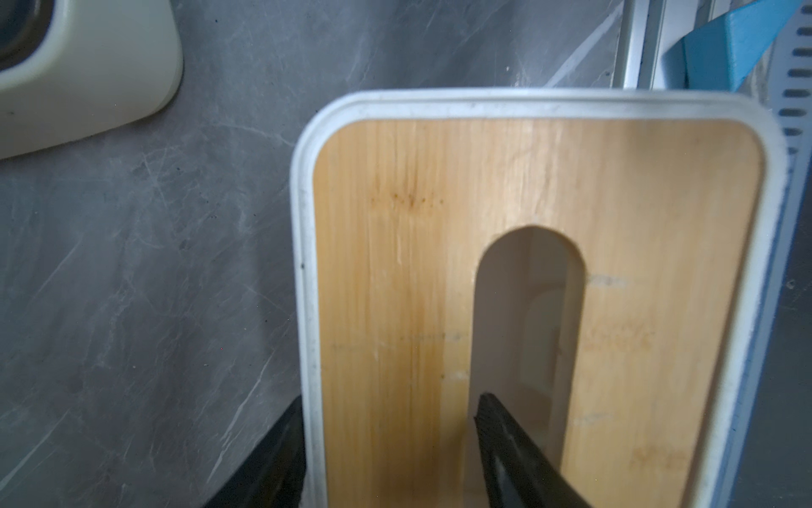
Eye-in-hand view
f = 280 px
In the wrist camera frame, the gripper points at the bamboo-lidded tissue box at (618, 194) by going up.
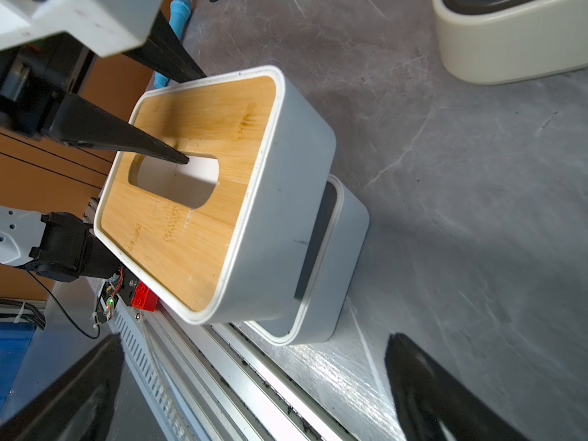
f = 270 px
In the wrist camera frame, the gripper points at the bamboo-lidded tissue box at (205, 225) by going up.
